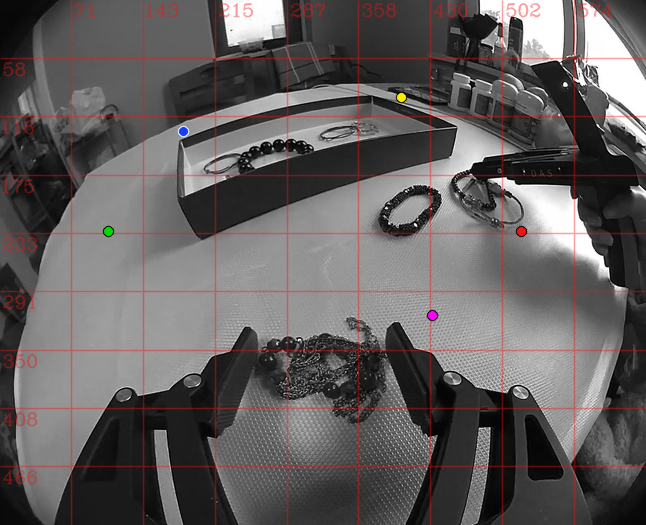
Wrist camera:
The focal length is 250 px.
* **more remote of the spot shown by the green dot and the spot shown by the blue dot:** the spot shown by the blue dot
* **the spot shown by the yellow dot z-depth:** 49 centimeters
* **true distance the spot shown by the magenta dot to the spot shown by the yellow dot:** 57 centimeters
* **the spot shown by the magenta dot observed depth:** 13 centimeters
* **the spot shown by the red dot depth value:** 17 centimeters
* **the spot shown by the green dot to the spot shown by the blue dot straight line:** 33 centimeters
